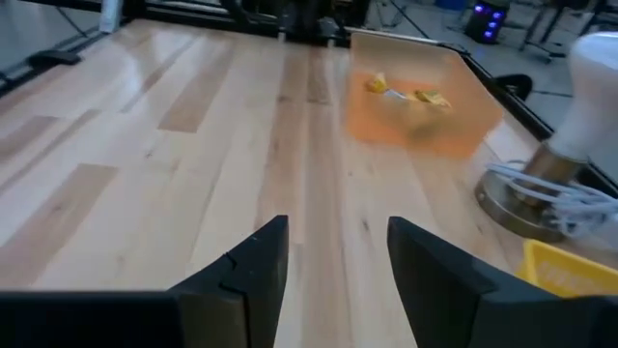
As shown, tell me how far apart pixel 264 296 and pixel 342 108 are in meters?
0.421

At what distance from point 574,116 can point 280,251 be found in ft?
1.051

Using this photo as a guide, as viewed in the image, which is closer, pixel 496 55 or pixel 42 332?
pixel 42 332

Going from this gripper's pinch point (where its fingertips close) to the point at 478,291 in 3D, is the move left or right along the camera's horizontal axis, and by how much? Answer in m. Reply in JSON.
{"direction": "right", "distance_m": 0.021}

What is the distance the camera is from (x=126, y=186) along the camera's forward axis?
0.289 metres

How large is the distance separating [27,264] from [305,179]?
23.3 centimetres

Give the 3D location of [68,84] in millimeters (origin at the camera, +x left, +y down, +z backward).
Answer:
(319, -120, -411)

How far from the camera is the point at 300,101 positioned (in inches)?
18.41

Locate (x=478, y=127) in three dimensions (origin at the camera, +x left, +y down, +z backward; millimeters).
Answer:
(-203, -58, -375)

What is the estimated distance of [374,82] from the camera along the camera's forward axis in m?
0.498

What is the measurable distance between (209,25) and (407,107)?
51.1cm

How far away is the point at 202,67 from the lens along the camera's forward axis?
513 mm

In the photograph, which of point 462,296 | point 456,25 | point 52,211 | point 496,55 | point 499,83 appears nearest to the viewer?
point 462,296

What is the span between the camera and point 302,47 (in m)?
0.654

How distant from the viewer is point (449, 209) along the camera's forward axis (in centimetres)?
33.2

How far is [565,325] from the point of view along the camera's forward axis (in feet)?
0.131

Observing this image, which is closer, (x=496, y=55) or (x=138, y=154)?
(x=138, y=154)

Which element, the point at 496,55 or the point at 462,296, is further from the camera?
the point at 496,55

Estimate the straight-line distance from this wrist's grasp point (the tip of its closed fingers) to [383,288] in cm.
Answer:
16.2

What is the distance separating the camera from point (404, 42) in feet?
1.851

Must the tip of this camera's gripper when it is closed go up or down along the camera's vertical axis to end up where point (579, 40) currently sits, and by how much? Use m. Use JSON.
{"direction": "up", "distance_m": 0.132}

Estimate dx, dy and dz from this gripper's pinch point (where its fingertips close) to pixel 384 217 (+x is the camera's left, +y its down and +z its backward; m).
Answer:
(-0.063, 0.023, -0.199)

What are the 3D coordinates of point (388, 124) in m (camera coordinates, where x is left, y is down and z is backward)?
(-0.099, -0.064, -0.393)

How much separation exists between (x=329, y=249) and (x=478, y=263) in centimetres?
20.4

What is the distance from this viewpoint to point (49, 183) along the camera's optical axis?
0.279 metres

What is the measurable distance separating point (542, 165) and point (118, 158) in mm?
422

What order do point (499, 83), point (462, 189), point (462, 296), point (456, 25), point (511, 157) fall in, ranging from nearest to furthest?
1. point (462, 296)
2. point (462, 189)
3. point (511, 157)
4. point (499, 83)
5. point (456, 25)
